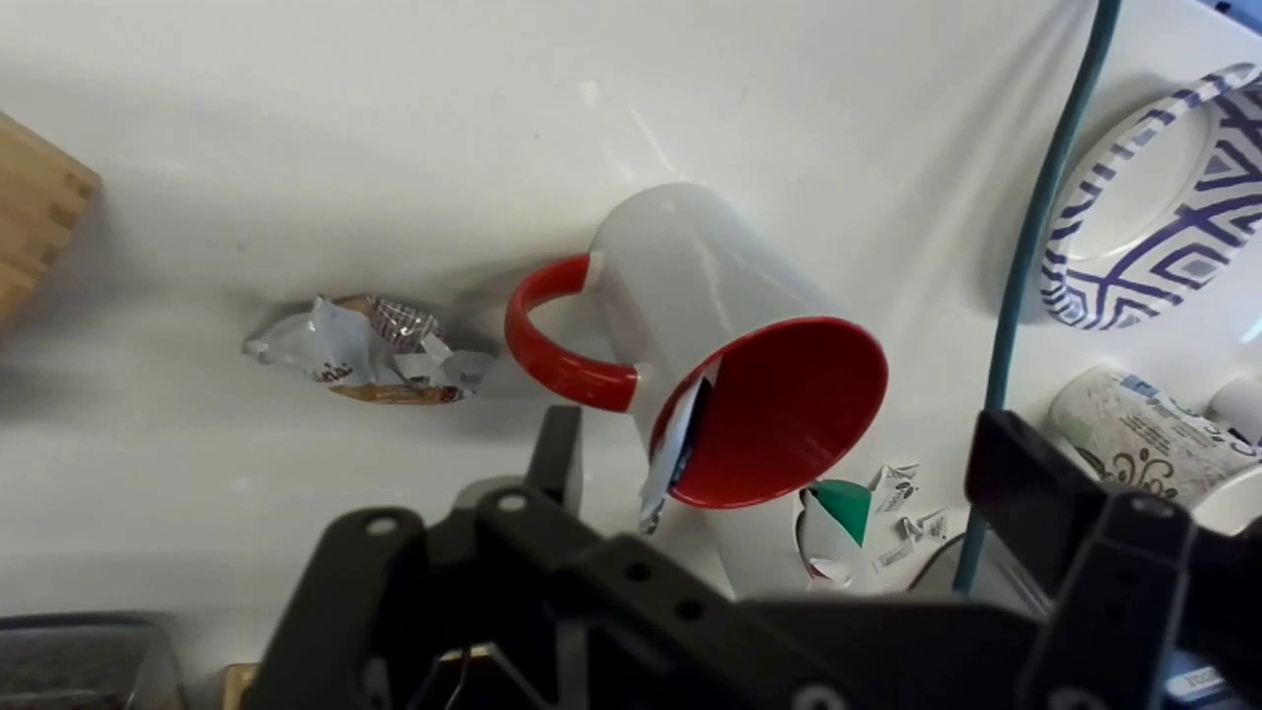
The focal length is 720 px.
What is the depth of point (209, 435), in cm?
31.3
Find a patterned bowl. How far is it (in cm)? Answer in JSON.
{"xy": [1158, 208], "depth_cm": 41.3}
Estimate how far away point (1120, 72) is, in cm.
34.1
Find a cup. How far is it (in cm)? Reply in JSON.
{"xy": [707, 302], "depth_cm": 23.6}
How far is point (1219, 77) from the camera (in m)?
0.315
